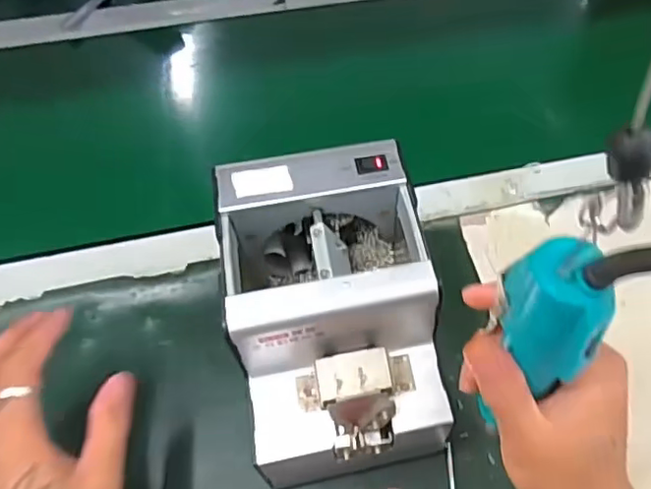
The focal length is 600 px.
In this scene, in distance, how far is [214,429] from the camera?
456 millimetres

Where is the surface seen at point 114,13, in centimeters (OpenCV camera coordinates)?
(-25.0, -28.0, 75.0)

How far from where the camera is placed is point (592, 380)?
0.287 m

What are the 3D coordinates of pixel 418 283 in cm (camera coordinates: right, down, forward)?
(5.6, 2.3, 34.6)

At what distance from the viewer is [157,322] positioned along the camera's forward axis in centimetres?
51.2

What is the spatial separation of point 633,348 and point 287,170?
30.8 cm

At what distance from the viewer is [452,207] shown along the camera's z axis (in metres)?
0.543

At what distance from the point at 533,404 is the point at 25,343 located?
0.299 meters

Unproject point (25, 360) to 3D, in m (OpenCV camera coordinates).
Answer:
(-0.175, 0.068, 0.379)

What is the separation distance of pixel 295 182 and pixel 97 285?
23.0 cm

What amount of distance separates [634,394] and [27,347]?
0.429m

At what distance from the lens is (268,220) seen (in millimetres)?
406

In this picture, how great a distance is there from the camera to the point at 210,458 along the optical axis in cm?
44.7

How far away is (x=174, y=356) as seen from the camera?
491 millimetres

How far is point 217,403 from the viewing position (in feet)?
1.522

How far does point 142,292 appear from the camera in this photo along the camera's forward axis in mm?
522
